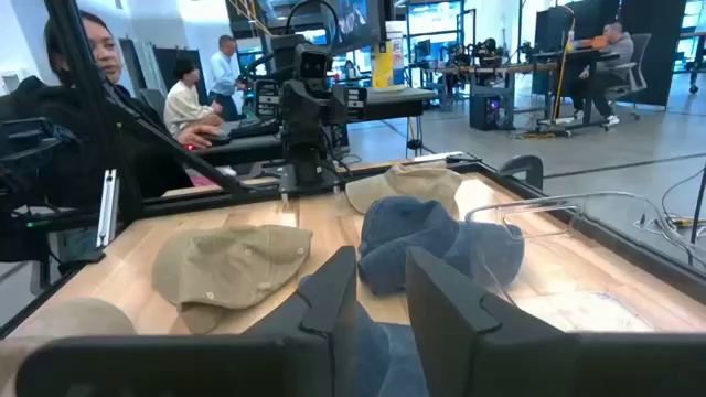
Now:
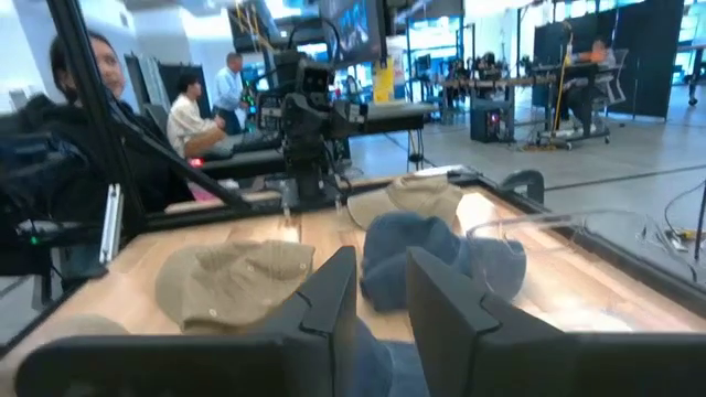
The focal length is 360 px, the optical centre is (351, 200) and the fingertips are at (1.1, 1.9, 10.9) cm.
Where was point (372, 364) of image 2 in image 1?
[370, 345]
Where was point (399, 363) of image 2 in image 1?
[397, 345]
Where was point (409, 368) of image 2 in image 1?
[406, 350]
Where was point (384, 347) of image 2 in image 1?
[382, 330]
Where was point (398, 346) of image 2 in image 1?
[396, 329]
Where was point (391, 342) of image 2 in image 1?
[388, 324]
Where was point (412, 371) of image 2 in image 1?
[408, 352]
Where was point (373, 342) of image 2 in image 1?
[371, 325]
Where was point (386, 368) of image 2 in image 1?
[384, 351]
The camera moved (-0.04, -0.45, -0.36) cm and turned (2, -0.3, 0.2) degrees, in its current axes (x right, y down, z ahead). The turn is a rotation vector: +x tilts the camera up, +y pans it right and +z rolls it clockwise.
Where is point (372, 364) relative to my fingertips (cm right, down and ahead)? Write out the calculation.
Match in image 1: (370, 345)
Lens distortion: small
Without the rotation = (370, 345) rotated by (-2, 0.3, -0.2) degrees = (373, 360)
Parallax in y = 360 − 364 = -4 px, too small to triangulate
Estimated depth ≈ 26.9 cm
Right of the camera = (x − centre x) × depth / focal length = (372 − 351) × 26.9 / 360 = 1.6 cm
Down from the camera = (y − centre y) × depth / focal length = (364 − 200) × 26.9 / 360 = 12.3 cm
From the fingertips = (right, down, depth) − fingertips = (1.6, 12.3, 26.9) − (1.1, 1.9, 10.9) = (0.5, 10.4, 16.0) cm
Between the fingers? no
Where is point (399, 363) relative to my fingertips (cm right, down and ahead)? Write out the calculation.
Match in image 1: (397, 345)
Lens distortion: small
Without the rotation = (397, 345) rotated by (-2, 0.3, -0.2) degrees = (400, 360)
Parallax in y = 360 − 363 = -3 px, too small to triangulate
Estimated depth ≈ 29.8 cm
Right of the camera = (x − centre x) × depth / focal length = (399 − 351) × 29.8 / 360 = 4.0 cm
Down from the camera = (y − centre y) × depth / focal length = (363 − 200) × 29.8 / 360 = 13.5 cm
From the fingertips = (right, down, depth) − fingertips = (4.0, 13.5, 29.8) − (1.1, 1.9, 10.9) = (2.9, 11.6, 18.9) cm
Between the fingers? no
